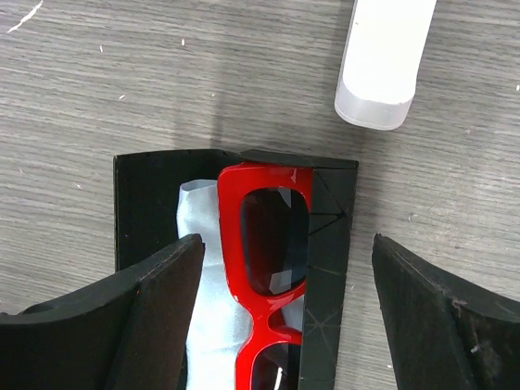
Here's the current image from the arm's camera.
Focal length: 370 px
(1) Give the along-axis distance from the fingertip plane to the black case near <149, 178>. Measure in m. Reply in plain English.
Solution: The gripper's remaining advance to be level with the black case near <149, 178> is 0.021m.
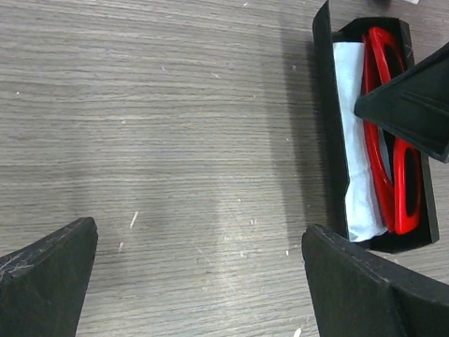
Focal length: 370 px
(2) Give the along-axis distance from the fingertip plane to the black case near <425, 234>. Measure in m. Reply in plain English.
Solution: The gripper's remaining advance to be level with the black case near <425, 234> is 0.055m.
